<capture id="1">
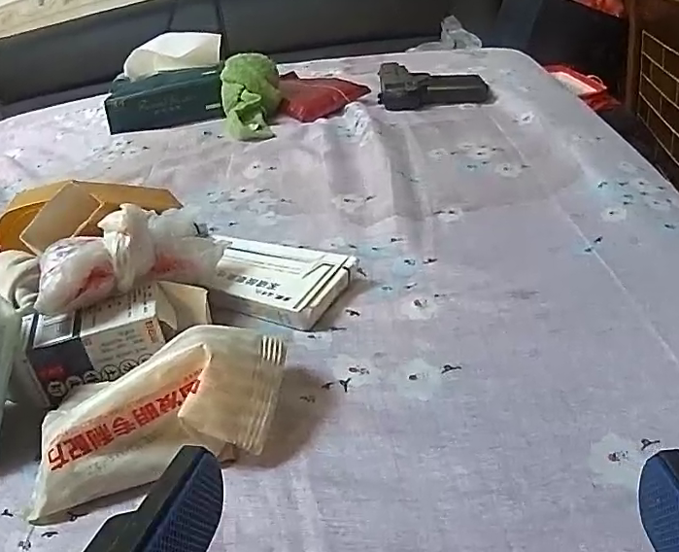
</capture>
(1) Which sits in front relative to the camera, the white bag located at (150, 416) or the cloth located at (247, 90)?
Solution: white bag
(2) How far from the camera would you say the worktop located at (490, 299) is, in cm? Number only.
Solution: 29.6
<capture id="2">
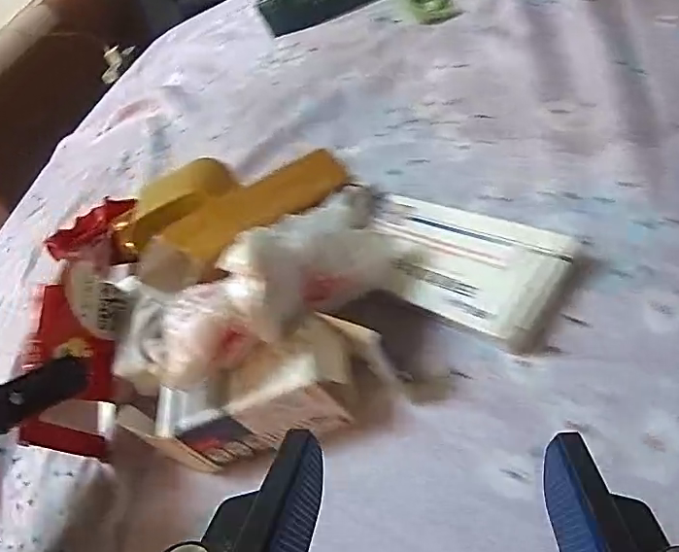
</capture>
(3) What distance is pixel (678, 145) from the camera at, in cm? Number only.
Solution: 23.8
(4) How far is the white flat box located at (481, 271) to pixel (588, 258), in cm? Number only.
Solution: 4.4
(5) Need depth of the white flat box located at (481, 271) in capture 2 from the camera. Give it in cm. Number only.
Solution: 23.2
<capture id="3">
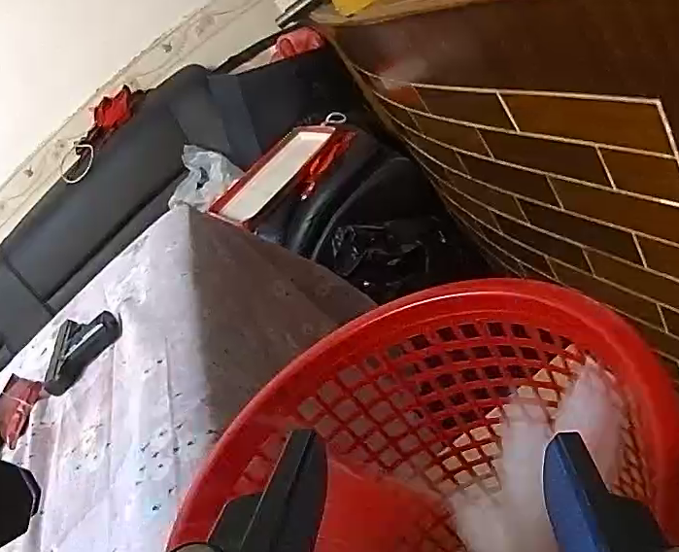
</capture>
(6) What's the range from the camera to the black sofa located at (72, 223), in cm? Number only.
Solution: 161.9
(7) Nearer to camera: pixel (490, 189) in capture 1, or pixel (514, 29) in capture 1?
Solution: pixel (490, 189) in capture 1
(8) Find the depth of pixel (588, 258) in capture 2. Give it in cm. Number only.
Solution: 22.6
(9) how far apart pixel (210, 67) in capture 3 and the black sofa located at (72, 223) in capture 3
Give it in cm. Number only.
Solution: 63.2
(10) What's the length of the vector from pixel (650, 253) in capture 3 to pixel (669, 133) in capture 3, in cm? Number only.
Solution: 17.4
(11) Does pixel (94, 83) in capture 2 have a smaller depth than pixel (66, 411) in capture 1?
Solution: no
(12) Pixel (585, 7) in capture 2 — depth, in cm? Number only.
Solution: 34.4
